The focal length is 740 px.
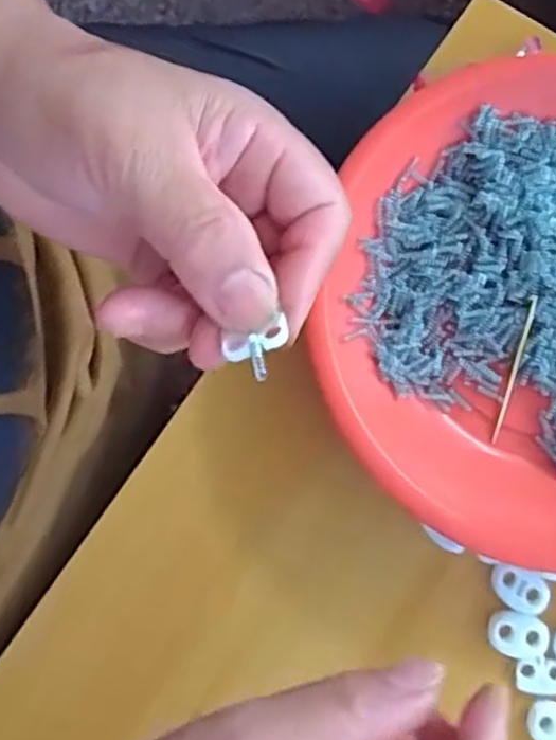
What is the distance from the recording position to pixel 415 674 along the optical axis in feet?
0.742

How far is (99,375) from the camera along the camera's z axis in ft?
1.060

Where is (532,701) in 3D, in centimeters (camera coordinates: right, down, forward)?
(9.4, 11.8, 28.6)

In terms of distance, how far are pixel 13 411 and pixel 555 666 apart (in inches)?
8.45

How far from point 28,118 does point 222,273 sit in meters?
0.067

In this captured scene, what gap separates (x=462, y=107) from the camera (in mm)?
284

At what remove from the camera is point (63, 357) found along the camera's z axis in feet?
1.032

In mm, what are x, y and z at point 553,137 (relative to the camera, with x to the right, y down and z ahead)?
(114, -97, 284)

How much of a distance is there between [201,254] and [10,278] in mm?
115

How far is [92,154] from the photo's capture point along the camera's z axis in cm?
19.5

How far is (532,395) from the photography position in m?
0.290

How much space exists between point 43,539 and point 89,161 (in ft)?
0.593

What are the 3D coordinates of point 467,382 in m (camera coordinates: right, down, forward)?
(0.076, 0.004, 0.293)

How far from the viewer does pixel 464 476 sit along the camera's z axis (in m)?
0.279

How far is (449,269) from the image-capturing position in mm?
290

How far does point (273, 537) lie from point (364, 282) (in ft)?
0.346

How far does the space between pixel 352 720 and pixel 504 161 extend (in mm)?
204

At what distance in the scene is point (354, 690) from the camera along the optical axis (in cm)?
22.1
